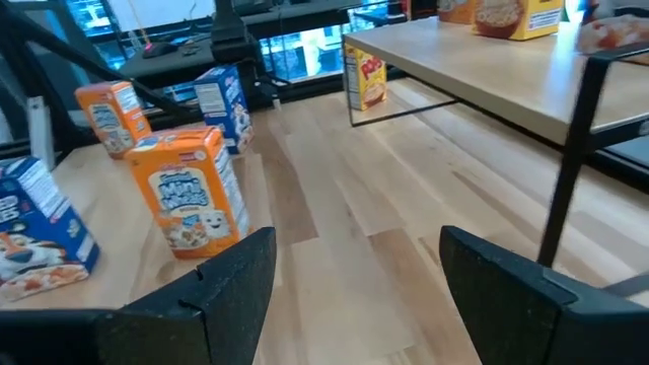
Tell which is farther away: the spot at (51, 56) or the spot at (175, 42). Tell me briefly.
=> The more distant is the spot at (175, 42).
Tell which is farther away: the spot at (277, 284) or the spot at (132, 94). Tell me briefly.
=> The more distant is the spot at (132, 94).
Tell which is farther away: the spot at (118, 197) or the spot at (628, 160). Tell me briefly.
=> The more distant is the spot at (118, 197).
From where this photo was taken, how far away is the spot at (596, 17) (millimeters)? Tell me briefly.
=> Somewhere near 228 mm.
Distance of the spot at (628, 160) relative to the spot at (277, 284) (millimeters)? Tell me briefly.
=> 392 mm or so.
